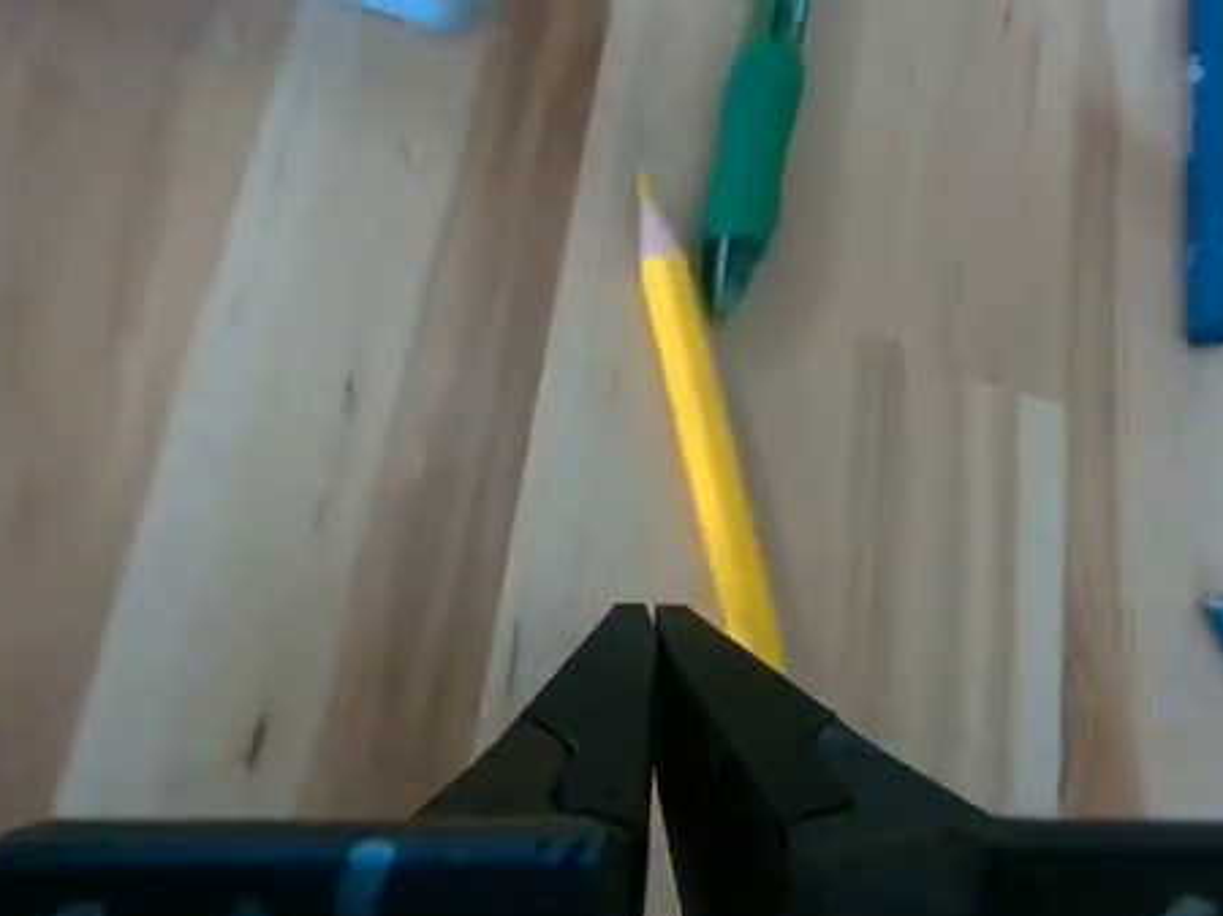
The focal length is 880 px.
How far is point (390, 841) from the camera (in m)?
0.035
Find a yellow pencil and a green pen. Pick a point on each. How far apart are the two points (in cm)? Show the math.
Yellow pencil: at (694, 409), depth ≈ 12.2 cm
Green pen: at (748, 148), depth ≈ 13.3 cm
Offset across the image ≈ 4.2 cm
Depth offset = 13.3 - 12.2 = 1.1 cm
Straight-line distance = √(offset across the image² + depth offset²) = √(4.2² + 1.1²) = 4.3 cm
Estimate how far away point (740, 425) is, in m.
0.127
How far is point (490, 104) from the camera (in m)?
0.127
